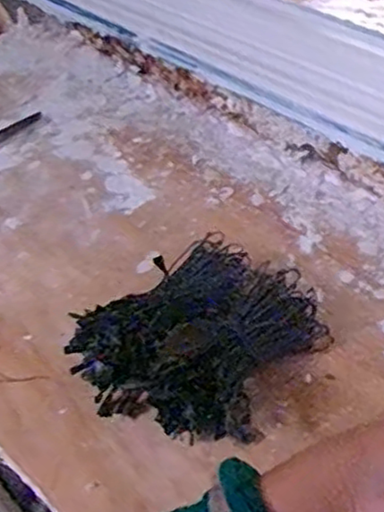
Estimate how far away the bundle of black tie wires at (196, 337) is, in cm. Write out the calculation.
Edges: (68, 341), (331, 341)
Actual size: about 20.2 cm
Size in the image = 331 - 68 = 263 px
Focal length: about 660 px
Depth = focal length * actual size / size in the image = 660 * 20.2 / 263 = 50.7 cm
